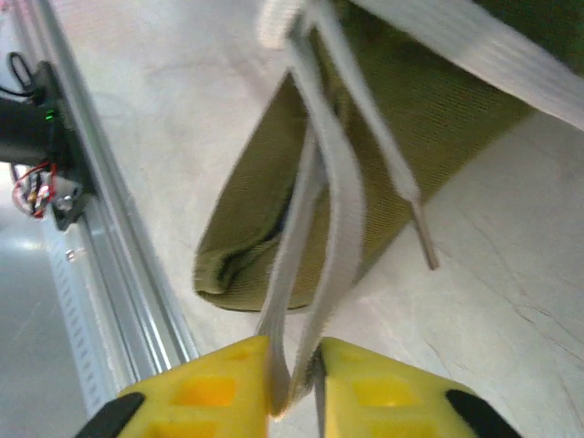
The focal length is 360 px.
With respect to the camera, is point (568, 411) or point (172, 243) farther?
point (172, 243)

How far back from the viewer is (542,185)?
122 millimetres

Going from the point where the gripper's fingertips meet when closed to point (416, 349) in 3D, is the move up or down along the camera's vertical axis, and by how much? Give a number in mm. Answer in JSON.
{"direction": "down", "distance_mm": 18}

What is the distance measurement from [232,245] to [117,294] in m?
0.196

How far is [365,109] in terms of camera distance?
100 millimetres

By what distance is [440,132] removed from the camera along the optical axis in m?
0.102

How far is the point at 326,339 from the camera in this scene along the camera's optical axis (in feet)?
0.282

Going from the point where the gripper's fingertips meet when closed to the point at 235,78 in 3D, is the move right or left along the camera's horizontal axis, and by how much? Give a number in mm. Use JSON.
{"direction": "left", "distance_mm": 33}

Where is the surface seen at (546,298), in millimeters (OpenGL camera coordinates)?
(88, -27, -121)

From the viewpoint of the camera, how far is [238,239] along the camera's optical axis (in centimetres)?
14.8

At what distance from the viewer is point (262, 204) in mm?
148

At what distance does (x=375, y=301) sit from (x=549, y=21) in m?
0.113

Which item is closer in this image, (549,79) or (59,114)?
(549,79)

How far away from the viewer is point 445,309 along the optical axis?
140 mm

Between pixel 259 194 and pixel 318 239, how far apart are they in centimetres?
4.0

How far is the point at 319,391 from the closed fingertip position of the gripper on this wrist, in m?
0.012

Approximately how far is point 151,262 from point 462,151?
22.7cm

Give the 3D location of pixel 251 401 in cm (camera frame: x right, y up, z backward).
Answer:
(-0.6, -3.1, -6.2)

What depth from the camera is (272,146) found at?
145mm

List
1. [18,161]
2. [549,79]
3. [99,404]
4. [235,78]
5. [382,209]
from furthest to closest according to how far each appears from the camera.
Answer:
[18,161]
[99,404]
[235,78]
[382,209]
[549,79]

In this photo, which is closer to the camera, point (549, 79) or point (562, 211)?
point (549, 79)

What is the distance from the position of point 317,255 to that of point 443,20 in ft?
0.251

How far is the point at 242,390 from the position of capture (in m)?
0.066

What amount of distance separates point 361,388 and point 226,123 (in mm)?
185

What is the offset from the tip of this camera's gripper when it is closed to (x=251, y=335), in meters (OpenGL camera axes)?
(-0.022, -0.030, -0.109)

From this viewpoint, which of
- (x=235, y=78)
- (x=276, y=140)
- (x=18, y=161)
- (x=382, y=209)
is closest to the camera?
(x=382, y=209)

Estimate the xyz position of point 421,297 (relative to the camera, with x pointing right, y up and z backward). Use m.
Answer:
(0.054, -0.032, -0.146)
